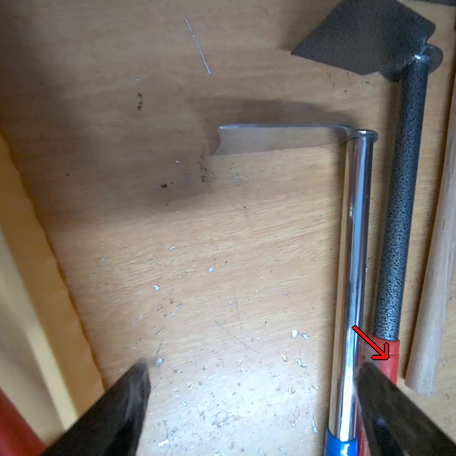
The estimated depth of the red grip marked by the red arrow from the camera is 21 cm.
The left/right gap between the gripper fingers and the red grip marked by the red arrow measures 12 cm right.
